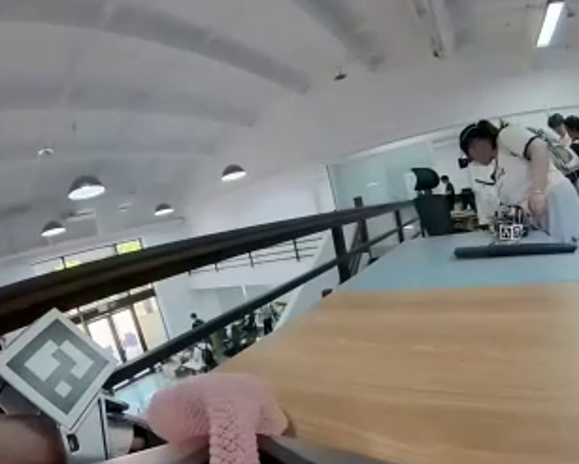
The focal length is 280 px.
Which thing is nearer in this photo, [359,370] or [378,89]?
[359,370]

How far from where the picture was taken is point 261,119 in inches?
264.47

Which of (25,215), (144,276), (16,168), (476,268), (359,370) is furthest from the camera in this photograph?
(25,215)

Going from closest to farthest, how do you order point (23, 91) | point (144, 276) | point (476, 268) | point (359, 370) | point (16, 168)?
point (359, 370) → point (144, 276) → point (476, 268) → point (23, 91) → point (16, 168)

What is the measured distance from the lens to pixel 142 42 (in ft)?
10.504

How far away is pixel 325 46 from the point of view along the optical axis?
15.171 feet

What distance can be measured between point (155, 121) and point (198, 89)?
3.480 feet

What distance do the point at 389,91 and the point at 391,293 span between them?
18.777 ft

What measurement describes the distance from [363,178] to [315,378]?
7.029 meters

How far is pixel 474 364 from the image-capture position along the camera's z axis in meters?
0.363

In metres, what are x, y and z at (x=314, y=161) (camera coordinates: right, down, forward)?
(0.555, -1.577, 6.464)

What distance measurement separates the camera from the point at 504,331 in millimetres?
437

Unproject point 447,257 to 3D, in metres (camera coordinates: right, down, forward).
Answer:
(0.650, 0.084, 1.119)

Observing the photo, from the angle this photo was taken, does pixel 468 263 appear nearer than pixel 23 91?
Yes

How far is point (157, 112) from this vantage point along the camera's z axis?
468.3 cm

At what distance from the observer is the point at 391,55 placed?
5.088 m

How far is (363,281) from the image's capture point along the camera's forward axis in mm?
999

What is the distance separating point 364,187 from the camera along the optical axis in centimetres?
707.2

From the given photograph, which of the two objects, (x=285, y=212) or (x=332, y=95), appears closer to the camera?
(x=332, y=95)

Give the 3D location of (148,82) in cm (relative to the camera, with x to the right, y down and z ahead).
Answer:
(-213.6, -248.0, 408.2)

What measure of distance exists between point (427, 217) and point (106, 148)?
5.688m

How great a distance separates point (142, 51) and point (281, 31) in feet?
6.521

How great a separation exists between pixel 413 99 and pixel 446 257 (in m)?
5.184
